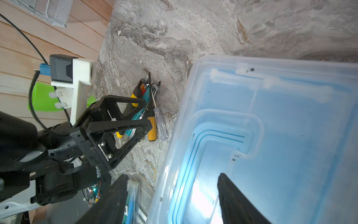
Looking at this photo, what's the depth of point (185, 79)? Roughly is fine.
29 cm

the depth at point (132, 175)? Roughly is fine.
34 cm

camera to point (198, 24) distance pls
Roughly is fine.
28 cm

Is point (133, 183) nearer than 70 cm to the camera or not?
yes

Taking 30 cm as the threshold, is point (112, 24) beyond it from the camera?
yes

